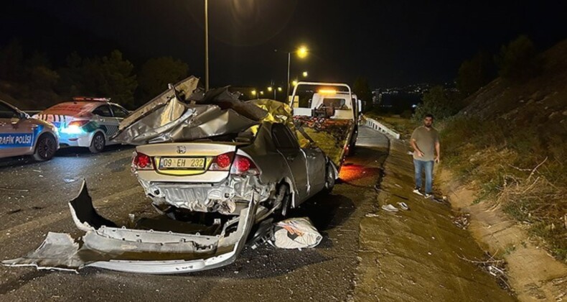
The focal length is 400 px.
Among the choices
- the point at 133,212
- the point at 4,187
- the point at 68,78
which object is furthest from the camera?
the point at 68,78

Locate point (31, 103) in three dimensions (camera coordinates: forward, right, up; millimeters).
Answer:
(32125, -20014, 3729)

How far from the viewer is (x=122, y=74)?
44375 millimetres

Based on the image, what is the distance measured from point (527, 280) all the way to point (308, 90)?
14527mm

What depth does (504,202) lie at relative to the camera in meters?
7.34

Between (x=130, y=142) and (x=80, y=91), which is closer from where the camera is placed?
(x=130, y=142)

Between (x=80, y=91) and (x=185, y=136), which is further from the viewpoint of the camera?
(x=80, y=91)

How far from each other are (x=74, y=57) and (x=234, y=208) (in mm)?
45107

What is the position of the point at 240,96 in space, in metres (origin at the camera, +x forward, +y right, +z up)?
(5.56, -0.59, 0.74)

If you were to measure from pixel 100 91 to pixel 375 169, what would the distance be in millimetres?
37558

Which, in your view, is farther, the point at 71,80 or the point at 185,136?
the point at 71,80

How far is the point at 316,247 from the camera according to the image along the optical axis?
16.4ft

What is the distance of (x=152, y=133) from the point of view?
5023 mm

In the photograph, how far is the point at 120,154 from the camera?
39.8 feet

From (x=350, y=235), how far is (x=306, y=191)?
1092 millimetres

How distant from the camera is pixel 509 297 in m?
4.80

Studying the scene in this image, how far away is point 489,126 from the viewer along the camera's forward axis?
1338 centimetres

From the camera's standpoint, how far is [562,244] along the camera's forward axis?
5.25 m

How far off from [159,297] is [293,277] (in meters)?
1.33

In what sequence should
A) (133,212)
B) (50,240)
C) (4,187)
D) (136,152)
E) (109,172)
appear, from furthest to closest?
(109,172) > (4,187) > (133,212) > (136,152) > (50,240)

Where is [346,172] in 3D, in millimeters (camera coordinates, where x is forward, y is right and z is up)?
(10836, 1680, -567)

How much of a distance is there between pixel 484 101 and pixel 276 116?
1982 centimetres

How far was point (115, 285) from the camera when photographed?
3873mm
